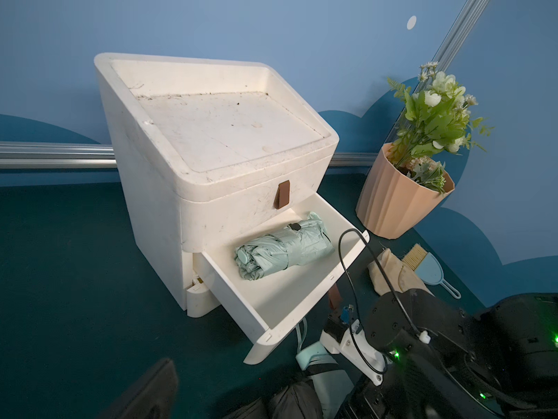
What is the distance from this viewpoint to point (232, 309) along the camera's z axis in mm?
284

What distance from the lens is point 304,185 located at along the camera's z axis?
372 millimetres

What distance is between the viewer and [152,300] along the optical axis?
1.229 feet

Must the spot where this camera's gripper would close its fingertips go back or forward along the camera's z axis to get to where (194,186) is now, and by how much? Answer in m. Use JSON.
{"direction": "forward", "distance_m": 0.128}

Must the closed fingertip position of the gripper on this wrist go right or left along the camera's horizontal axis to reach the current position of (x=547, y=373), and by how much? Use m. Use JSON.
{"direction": "right", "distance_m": 0.187}

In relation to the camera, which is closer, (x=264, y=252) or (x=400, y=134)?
(x=264, y=252)

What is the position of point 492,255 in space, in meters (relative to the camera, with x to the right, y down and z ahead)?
(0.565, 0.113, 0.584)

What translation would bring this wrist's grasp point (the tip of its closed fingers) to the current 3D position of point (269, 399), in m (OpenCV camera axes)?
(-0.017, 0.183, 0.210)

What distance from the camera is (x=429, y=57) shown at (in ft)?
2.194

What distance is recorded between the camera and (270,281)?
36.5cm

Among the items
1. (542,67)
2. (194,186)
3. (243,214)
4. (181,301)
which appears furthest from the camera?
(542,67)

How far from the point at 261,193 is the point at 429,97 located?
0.444m

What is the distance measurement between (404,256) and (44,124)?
2.620ft

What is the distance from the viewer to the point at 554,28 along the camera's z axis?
0.482m

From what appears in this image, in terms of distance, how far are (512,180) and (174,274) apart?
75.9cm

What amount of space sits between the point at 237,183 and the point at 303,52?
0.420 meters

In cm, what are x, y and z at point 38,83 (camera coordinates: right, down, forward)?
(-37.9, -18.6, 40.6)

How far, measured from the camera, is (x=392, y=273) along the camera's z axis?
53.7 centimetres

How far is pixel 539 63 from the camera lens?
50.0 centimetres

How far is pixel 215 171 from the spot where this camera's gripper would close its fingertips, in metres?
0.183

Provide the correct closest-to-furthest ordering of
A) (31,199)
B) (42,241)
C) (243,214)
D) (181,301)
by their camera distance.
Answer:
(243,214) < (181,301) < (42,241) < (31,199)

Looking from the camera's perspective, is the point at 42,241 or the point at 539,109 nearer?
the point at 42,241

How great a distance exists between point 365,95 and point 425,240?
455 mm

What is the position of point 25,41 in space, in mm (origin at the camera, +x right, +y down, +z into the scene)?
(-361, -225, 374)

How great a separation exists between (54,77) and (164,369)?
516 mm

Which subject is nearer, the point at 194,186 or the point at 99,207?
the point at 194,186

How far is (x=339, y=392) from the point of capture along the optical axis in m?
0.318
